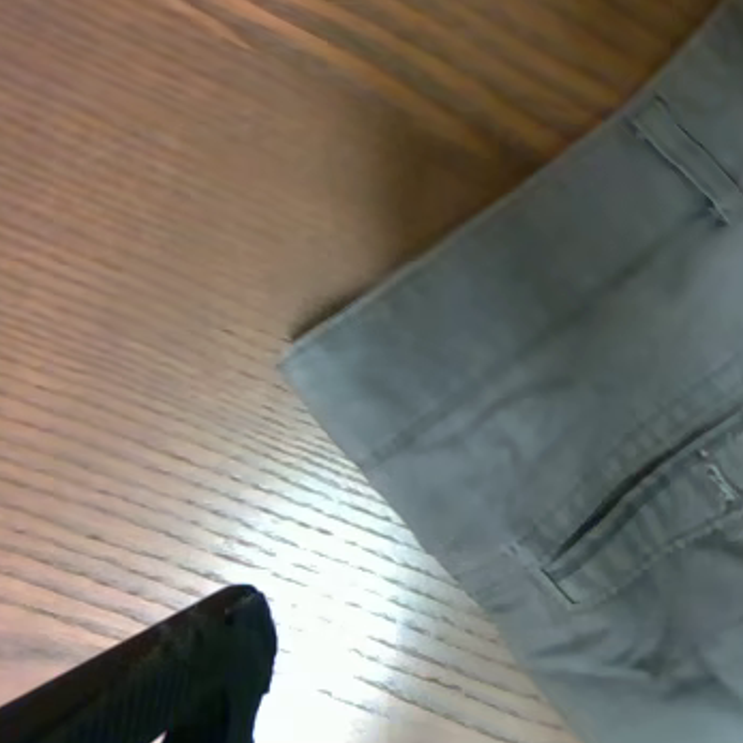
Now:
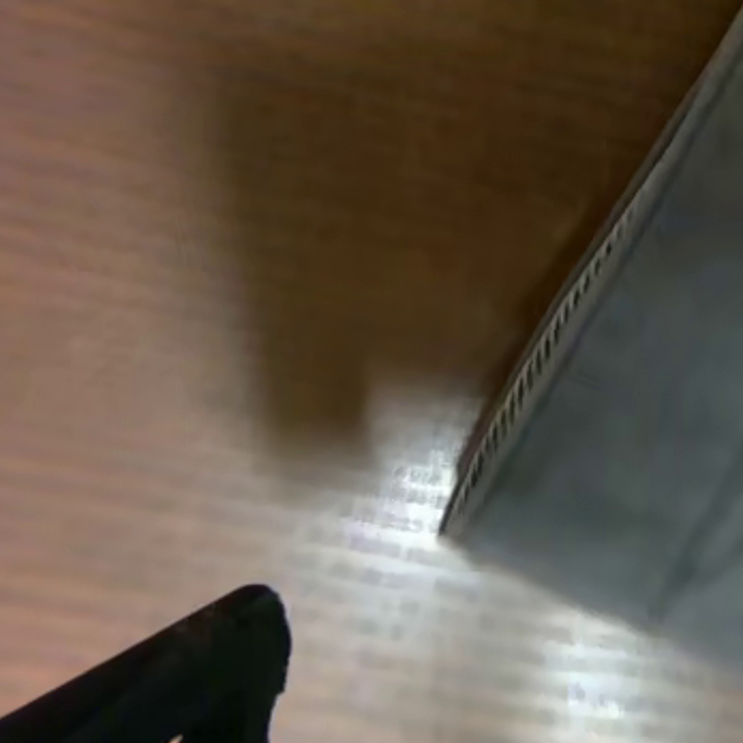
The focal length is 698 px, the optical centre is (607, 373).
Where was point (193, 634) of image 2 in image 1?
on the gripper
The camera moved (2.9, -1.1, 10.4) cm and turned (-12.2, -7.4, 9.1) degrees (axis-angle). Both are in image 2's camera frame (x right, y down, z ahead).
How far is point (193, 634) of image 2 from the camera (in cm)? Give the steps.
Same point in image 1: it moves with the camera, so can't triangulate
Depth by eye ≈ 7.5 cm
